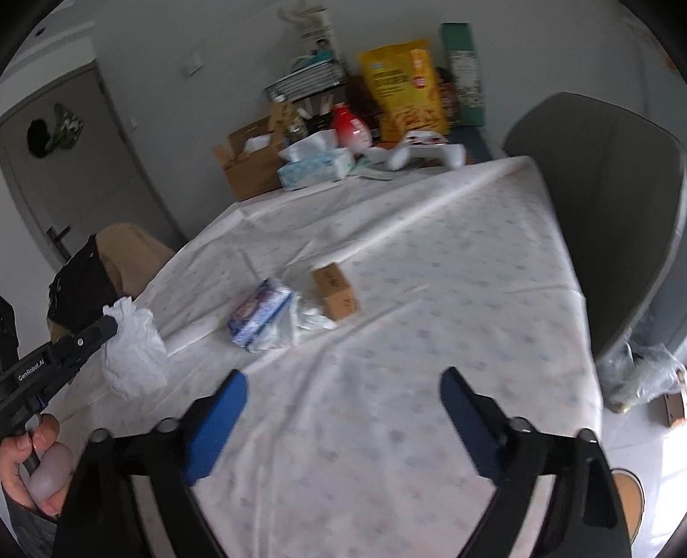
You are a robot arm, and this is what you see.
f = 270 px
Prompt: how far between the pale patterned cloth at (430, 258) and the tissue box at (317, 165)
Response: about 33.8 cm

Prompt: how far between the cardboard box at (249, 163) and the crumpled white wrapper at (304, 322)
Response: about 49.8 cm

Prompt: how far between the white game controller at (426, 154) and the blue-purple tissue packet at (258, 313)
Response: about 40.2 cm

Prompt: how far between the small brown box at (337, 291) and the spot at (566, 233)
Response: about 50.9 cm

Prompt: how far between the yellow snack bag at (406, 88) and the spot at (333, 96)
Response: about 26.8 cm

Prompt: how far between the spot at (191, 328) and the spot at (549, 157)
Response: about 69.9 cm

